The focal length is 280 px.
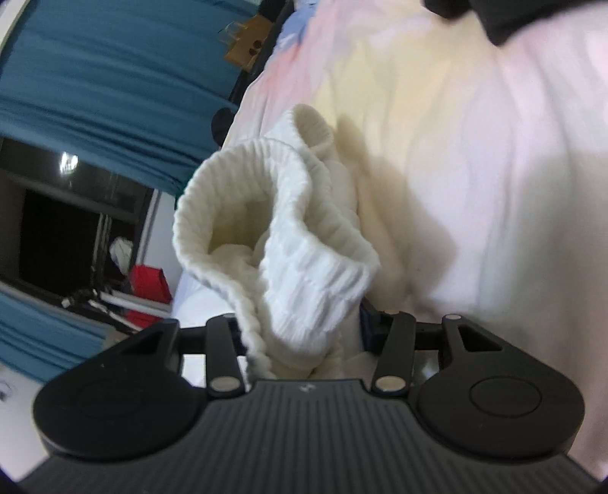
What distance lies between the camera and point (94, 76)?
3.849 feet

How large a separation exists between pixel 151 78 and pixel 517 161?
6.337ft

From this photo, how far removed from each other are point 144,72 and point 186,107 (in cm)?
39.6

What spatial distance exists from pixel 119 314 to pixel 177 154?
1.01m

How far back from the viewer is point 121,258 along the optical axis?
210.4 centimetres

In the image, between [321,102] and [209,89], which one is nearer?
[321,102]

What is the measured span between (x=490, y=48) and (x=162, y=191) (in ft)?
5.89

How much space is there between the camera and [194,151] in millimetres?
1612

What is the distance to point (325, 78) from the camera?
0.905 feet

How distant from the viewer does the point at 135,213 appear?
1.72m

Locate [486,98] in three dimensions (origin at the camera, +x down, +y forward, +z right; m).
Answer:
(-0.072, 0.110, 0.089)

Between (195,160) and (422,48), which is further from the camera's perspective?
(195,160)

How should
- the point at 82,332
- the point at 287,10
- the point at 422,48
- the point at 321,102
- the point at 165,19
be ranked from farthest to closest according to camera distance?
the point at 82,332 > the point at 165,19 > the point at 287,10 > the point at 321,102 > the point at 422,48

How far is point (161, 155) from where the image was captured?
59.93 inches

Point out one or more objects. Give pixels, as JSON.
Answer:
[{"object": "dark garment", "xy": [505, 15]}]

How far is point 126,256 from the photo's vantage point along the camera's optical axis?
2099 mm

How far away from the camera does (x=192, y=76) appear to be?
147.7 centimetres

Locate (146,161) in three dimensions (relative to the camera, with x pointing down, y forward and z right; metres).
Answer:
(-0.479, 1.479, -1.001)
